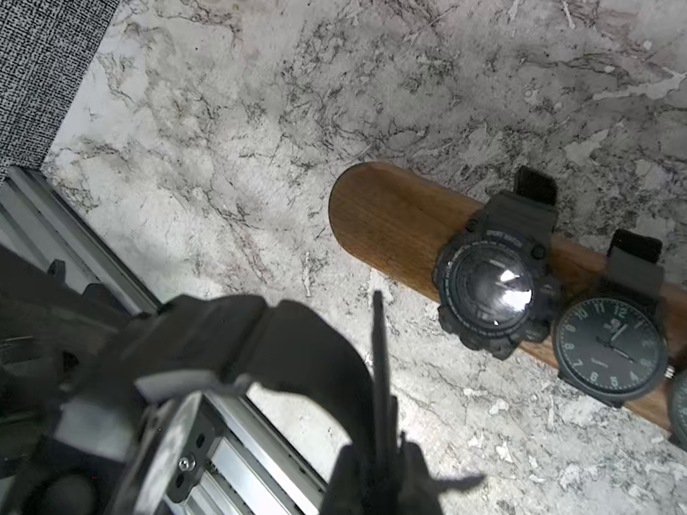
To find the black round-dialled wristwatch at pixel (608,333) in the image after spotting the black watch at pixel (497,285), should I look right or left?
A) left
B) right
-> B)
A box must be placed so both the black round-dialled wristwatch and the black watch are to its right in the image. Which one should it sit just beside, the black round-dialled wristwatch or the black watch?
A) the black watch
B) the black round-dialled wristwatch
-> A)
